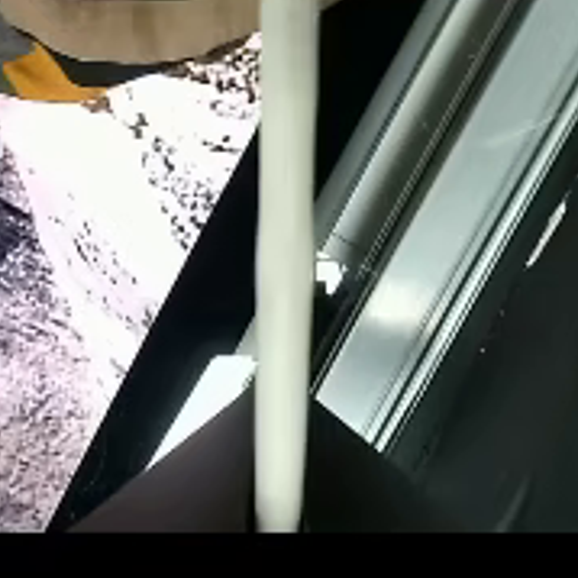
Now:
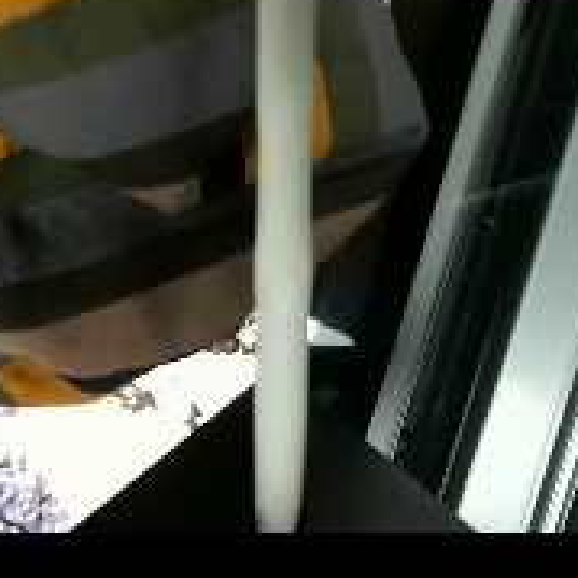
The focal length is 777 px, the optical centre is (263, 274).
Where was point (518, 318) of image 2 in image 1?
[465, 123]
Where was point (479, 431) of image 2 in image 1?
[410, 218]
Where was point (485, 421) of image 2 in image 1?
[418, 211]
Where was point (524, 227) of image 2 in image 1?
[487, 41]
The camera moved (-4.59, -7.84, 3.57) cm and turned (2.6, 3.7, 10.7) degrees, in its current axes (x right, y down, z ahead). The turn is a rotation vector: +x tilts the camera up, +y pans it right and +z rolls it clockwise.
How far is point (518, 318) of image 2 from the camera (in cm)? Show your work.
In image 1: (465, 123)
Lens distortion: small
Without the rotation = (465, 123) rotated by (-2.6, -3.7, -10.7) degrees = (384, 131)
Disparity in y = 131 - 318 = -187 px
Pixels from centre = 131 - 274 = -143 px
Depth = (focal length × move down - pixels from centre × move ahead) / disparity = (777 × (-7.84) - (-143) × 3.57) / (-187) = (-6091.68 - (-510.51)) / (-187) = -5581.17 / (-187) = 29.8 cm
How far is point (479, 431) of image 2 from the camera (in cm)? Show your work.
In image 1: (410, 218)
Lens distortion: small
Without the rotation = (410, 218) rotated by (-2.6, -3.7, -10.7) degrees = (349, 232)
Disparity in y = 232 - 431 = -199 px
Pixels from centre = 232 - 274 = -42 px
Depth = (focal length × move down - pixels from centre × move ahead) / disparity = (777 × (-7.84) - (-42) × 3.57) / (-199) = (-6091.68 - (-149.94)) / (-199) = -5941.74 / (-199) = 29.9 cm
